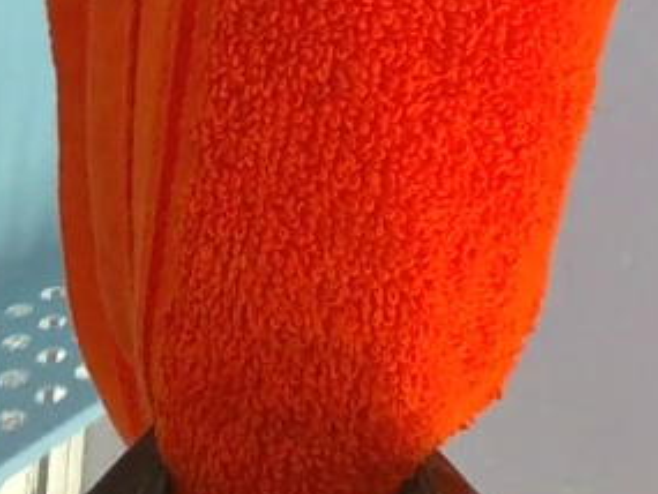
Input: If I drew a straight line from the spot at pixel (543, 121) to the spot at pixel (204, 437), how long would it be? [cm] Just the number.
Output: 5.1
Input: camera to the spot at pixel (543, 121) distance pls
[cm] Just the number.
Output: 10.8
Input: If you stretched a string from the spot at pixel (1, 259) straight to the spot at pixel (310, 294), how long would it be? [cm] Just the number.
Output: 24.9
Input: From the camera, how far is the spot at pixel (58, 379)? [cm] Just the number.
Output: 28.5
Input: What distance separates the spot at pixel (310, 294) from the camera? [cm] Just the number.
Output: 10.6
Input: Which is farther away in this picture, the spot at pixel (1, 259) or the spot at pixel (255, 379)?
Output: spot at pixel (1, 259)
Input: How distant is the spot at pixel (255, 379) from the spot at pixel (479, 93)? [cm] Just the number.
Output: 3.8
